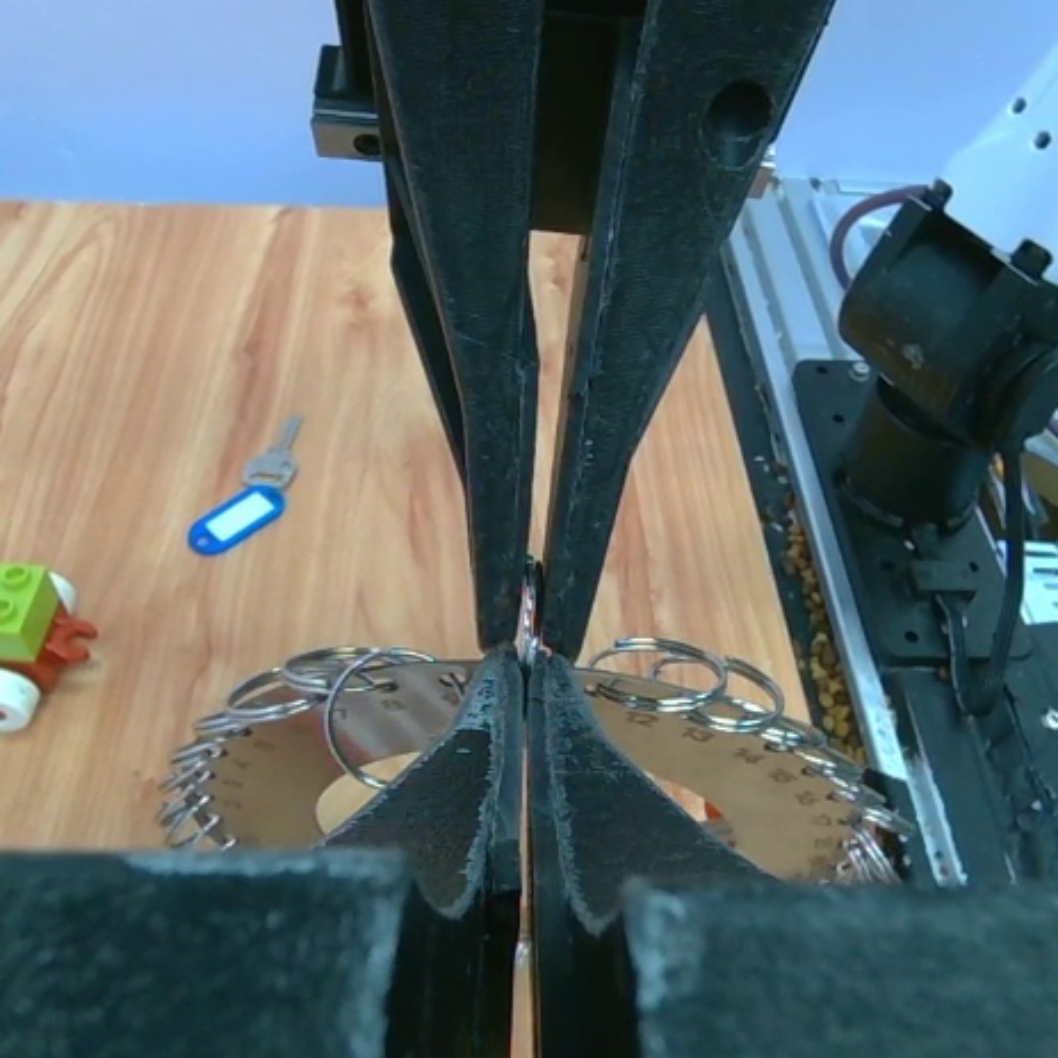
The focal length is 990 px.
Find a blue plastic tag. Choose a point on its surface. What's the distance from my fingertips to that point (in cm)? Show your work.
Where the fingertips would meet: at (528, 672), depth ≈ 14.9 cm
Blue plastic tag: at (226, 525), depth ≈ 45.1 cm
Forward = object depth - fingertip depth = 45.1 - 14.9 = 30.2 cm
Right of the fingertips ≈ -14.1 cm
Down from the fingertips ≈ -3.2 cm
Distance = sqrt(forward^2 + right^2 + down^2) = sqrt(30.2^2 + (-14.1)^2 + (-3.2)^2) = 33.5 cm
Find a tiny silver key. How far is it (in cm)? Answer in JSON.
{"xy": [267, 468], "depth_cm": 47.7}
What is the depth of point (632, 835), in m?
0.082
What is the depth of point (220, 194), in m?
0.696
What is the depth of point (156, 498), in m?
0.463
